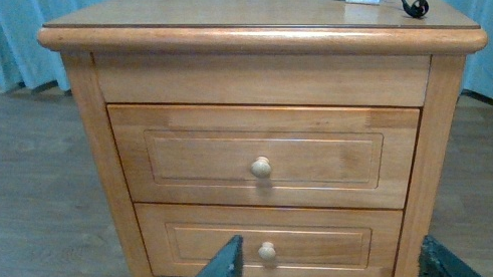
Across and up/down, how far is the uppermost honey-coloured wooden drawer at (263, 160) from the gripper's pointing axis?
left by 4.4 centimetres / down by 18.5 centimetres
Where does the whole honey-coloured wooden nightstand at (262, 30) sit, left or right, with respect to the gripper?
left
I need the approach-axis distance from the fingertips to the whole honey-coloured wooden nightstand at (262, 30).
~35.3 centimetres
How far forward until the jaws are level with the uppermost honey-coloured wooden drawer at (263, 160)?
~35.3 centimetres
